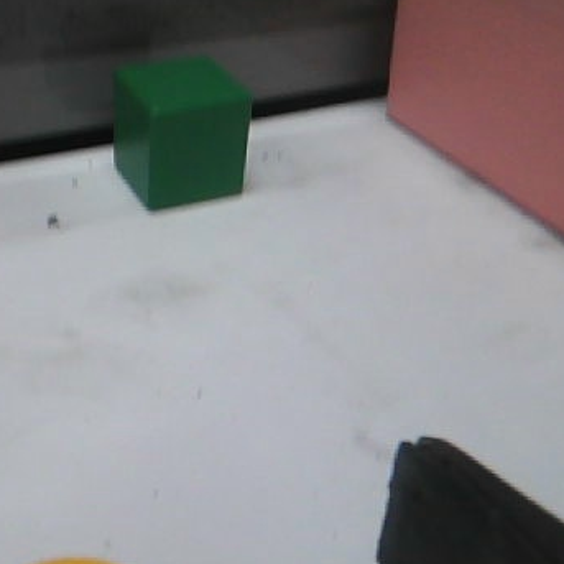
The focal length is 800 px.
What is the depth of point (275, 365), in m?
0.297
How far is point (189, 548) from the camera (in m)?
0.233
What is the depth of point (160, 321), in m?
0.315
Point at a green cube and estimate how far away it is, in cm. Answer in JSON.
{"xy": [183, 112], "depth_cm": 35.2}
